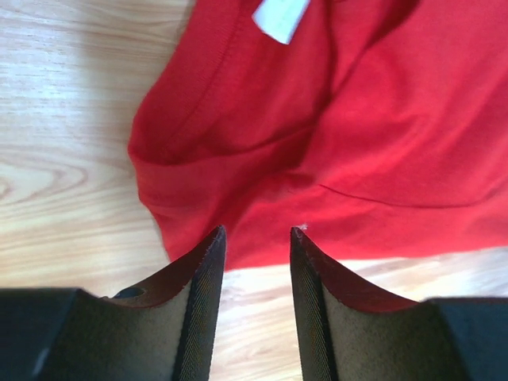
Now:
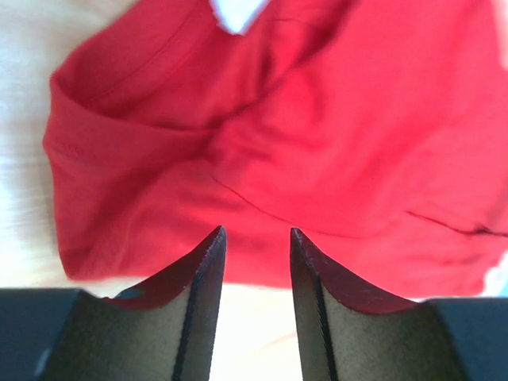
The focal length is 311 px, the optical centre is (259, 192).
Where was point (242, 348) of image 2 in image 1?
hidden
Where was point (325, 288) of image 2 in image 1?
on the gripper
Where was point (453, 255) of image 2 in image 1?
out of view
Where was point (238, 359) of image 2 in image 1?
hidden
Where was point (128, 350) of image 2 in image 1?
on the gripper
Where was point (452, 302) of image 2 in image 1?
on the gripper
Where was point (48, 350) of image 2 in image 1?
on the gripper
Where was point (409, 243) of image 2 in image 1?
out of view
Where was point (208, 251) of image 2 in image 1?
on the gripper
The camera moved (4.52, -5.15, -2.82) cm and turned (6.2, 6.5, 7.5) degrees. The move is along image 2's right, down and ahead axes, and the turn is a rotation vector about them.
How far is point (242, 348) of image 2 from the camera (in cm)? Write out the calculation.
Same point in image 1: hidden, so can't triangulate
Estimated depth ≈ 26.8 cm
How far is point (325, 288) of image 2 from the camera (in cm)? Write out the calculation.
Same point in image 1: it moves with the camera, so can't triangulate
Estimated depth ≈ 8.0 cm
